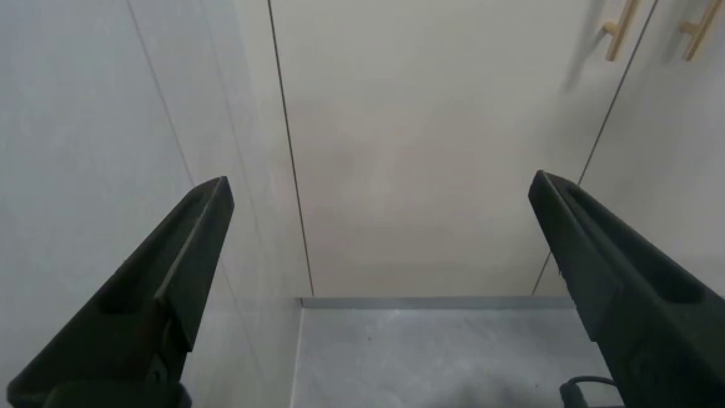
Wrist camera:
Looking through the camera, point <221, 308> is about 35.2 cm away.
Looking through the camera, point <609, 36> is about 43.8 cm away.
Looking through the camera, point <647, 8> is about 41.9 cm away.
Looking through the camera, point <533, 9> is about 41.4 cm away.
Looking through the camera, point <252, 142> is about 44.5 cm away.
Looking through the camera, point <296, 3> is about 39.4 cm away.
